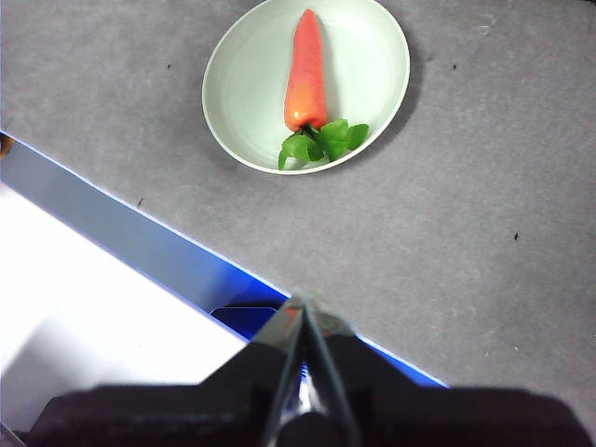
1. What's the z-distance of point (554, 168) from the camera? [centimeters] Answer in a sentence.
In camera coordinates, point (554, 168) has a depth of 33.7 centimetres.
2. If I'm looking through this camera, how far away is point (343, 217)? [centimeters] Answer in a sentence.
The scene depth at point (343, 217) is 37.0 centimetres.
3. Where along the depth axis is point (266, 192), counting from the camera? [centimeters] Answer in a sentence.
The z-distance from the camera to point (266, 192) is 39.3 centimetres.
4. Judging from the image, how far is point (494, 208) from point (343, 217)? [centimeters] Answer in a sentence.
The 3D distance between point (494, 208) and point (343, 217) comes to 12.3 centimetres.
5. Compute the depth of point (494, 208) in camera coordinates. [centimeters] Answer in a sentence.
The range from the camera to point (494, 208) is 34.0 centimetres.
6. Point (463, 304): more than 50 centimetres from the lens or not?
no
